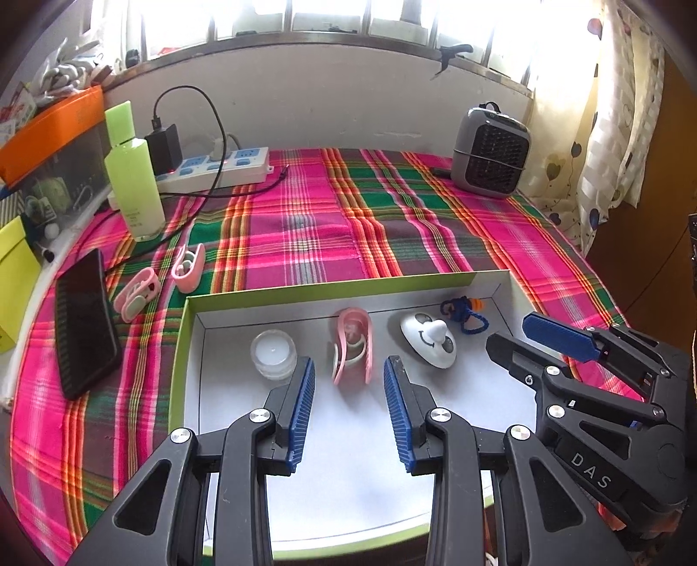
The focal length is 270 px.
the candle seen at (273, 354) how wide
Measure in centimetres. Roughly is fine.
Best guess: 3 centimetres.
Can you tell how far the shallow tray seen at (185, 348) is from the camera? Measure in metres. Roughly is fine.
It's about 0.13 metres away.
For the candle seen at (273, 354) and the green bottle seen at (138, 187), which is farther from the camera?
Looks like the green bottle.
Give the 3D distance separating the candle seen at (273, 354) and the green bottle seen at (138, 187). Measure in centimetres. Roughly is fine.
22 centimetres
